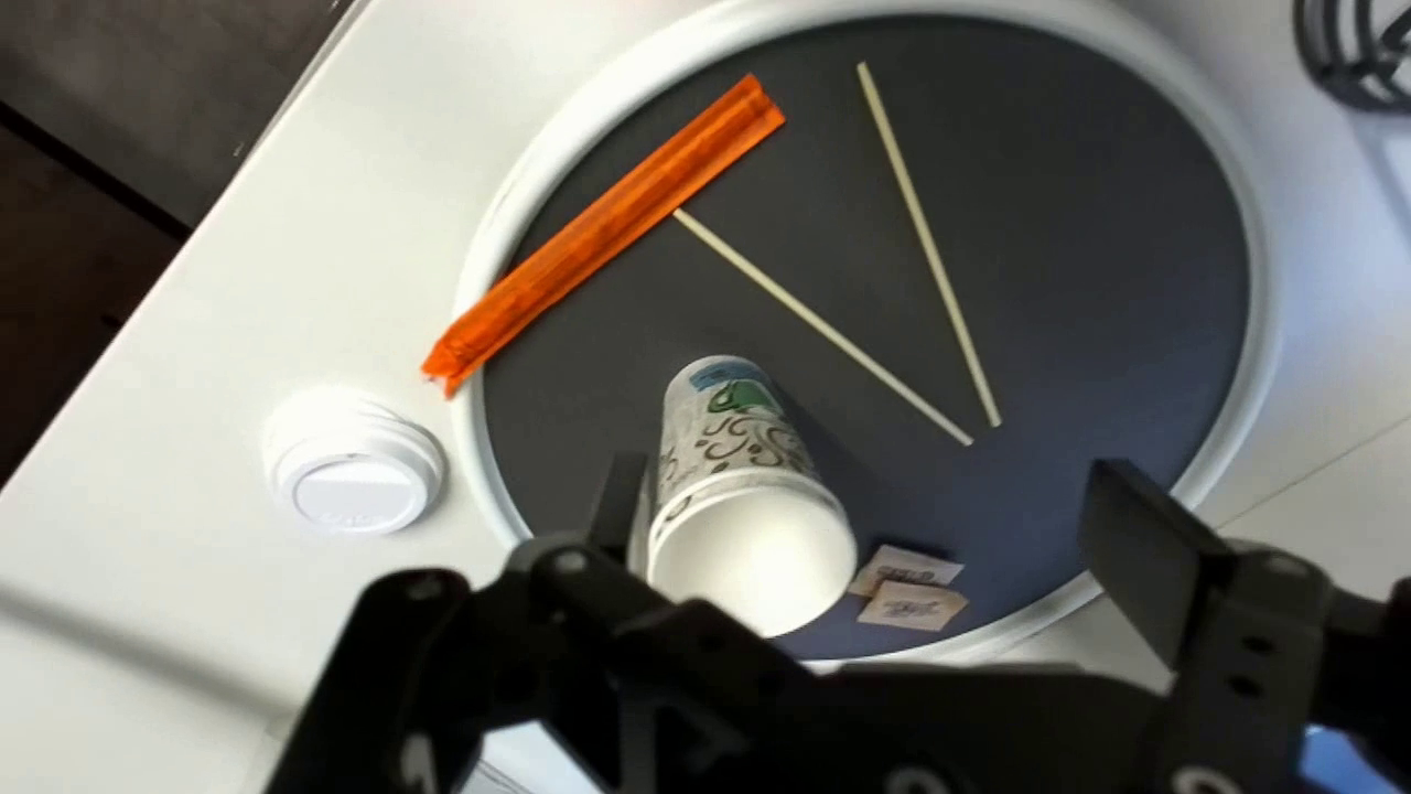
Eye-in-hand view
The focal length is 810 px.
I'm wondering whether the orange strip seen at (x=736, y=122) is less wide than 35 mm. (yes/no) Yes.
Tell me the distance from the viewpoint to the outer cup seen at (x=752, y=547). 311 mm.
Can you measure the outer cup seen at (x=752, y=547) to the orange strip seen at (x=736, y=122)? 181 mm.
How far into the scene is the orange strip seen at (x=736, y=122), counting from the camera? 350 mm.
